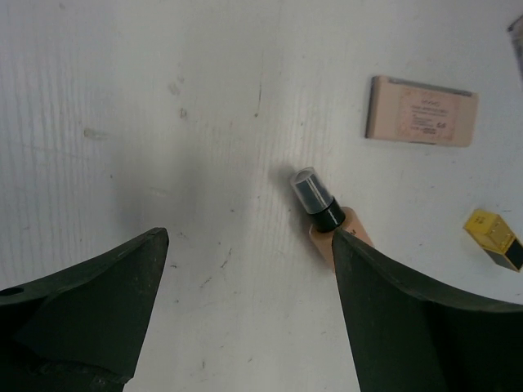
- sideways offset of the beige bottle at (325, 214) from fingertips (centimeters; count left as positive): -5
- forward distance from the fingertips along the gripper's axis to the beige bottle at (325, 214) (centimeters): 5
